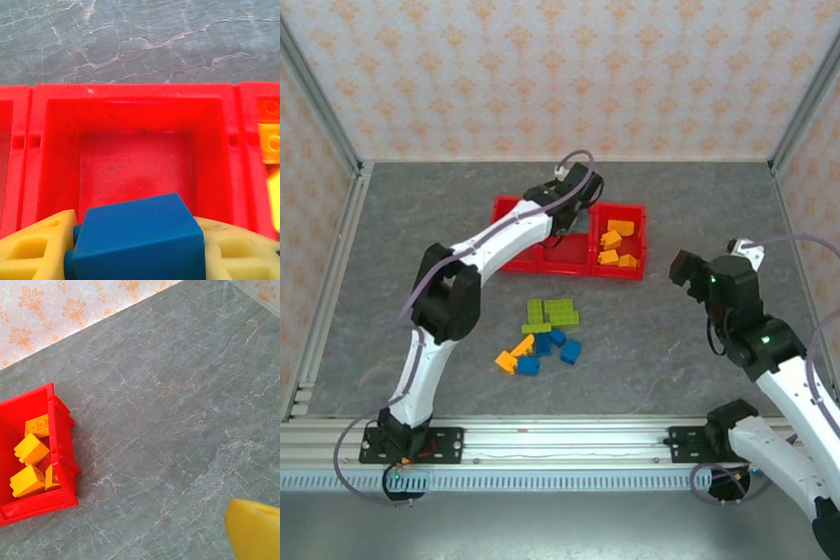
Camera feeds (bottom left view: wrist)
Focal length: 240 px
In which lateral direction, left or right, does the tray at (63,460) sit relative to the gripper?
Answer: Left.
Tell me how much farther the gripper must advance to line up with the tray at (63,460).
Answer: 17.7 centimetres.
